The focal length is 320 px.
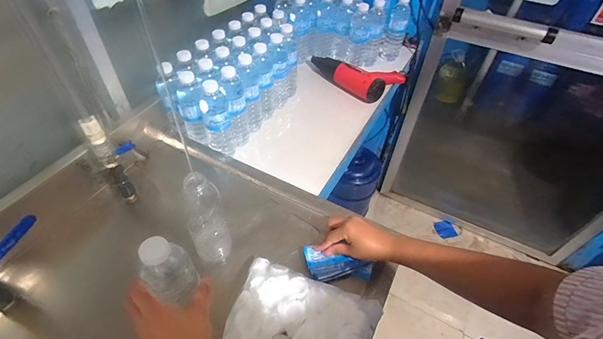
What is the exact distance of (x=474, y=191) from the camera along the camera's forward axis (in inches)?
76.78

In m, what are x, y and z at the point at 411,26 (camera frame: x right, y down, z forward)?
(0.395, -0.512, 1.160)

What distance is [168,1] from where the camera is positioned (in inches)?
35.66

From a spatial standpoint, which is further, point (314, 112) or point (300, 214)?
point (314, 112)

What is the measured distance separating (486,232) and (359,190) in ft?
2.35

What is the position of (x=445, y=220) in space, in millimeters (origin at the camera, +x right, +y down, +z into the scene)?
(728, 260, 1640)

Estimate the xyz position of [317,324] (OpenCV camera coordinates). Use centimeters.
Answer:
(2.3, 21.9, 46.0)

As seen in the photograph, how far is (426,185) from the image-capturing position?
65.06 inches

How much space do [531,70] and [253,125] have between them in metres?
1.66

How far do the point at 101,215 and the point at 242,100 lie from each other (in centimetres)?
39.0

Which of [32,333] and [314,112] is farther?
[314,112]

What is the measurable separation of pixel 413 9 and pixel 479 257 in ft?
3.15

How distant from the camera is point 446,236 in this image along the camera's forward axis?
63.88 inches

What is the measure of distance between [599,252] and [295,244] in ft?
4.98

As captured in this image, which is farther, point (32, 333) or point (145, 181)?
point (145, 181)

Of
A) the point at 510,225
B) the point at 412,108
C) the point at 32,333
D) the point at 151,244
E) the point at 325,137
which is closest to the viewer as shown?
the point at 151,244

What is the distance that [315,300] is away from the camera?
49.2 cm

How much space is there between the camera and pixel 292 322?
1.598 ft

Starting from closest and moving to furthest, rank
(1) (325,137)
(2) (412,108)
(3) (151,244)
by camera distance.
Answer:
(3) (151,244) → (1) (325,137) → (2) (412,108)

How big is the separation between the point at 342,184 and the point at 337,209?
0.79m

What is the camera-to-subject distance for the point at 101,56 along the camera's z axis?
604 millimetres

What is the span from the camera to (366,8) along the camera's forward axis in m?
0.94

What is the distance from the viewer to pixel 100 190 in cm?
67.5
